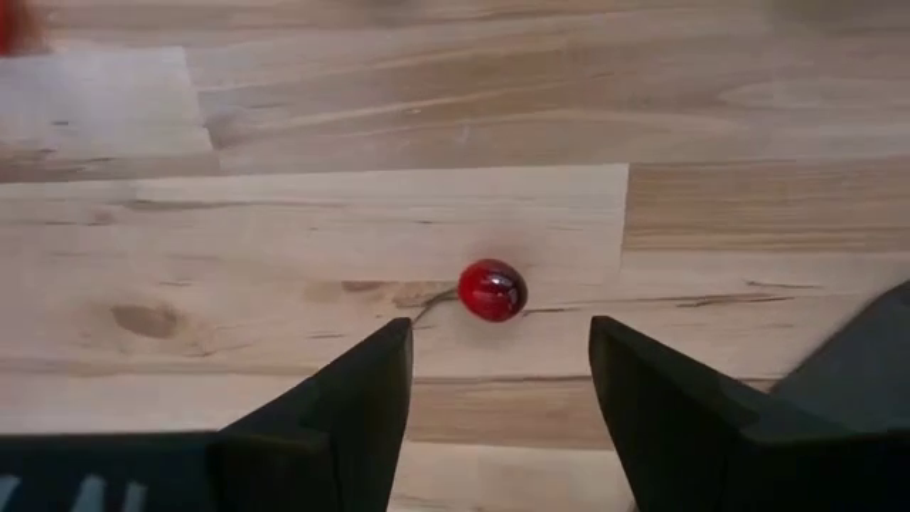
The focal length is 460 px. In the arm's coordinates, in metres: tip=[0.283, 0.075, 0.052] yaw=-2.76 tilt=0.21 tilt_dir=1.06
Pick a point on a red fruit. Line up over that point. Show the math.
Red fruit: at (491, 283)
Spot straight below the gripper: (523, 225)
Gap right in the image ≈ -0.009 m
Gap up in the image ≈ -0.015 m
Image right, in the arm's axes = (cos(yaw), sin(yaw)) = (cos(-2.76), sin(-2.76)) = (-0.928, -0.372)
Image up, in the arm's axes = (-sin(yaw), cos(yaw)) = (0.372, -0.928)
Move = gap right × image right + gap up × image up = -0.009 × (-0.928, -0.372) + (-0.015) × (0.372, -0.928) = (0.003, 0.017) m
New position = tip + move = (0.283, 0.075) + (0.003, 0.017) = (0.286, 0.092) m
Distance to move = √(0.003² + 0.017²) = 0.017 m
Already lined up (within 0.02 m)? 0.017 < 0.02, so yes
